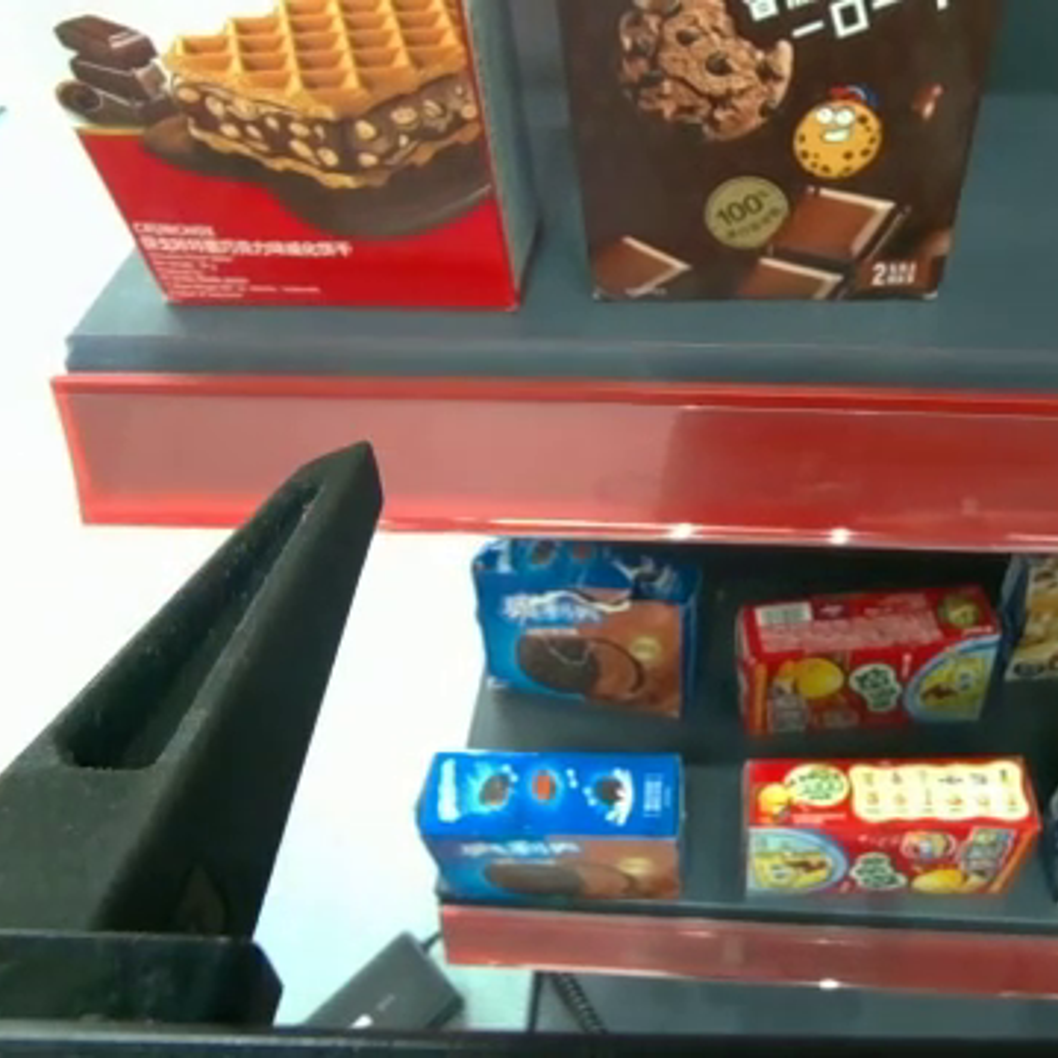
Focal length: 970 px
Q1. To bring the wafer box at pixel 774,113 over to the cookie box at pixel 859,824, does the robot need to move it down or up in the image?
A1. down

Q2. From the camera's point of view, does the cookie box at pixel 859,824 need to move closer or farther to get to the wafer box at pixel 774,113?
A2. closer

